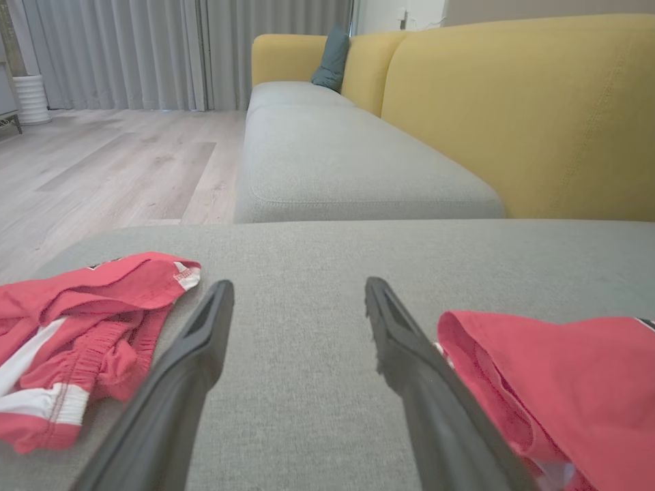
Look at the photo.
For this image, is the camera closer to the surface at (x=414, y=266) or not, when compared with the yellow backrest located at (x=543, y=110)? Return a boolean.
True
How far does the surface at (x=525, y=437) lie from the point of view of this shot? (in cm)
17.1 centimeters
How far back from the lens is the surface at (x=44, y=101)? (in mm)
2527 millimeters
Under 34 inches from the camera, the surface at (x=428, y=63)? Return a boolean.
False
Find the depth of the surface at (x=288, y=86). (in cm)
222.9 centimeters
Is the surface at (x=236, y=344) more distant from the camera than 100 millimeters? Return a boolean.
True
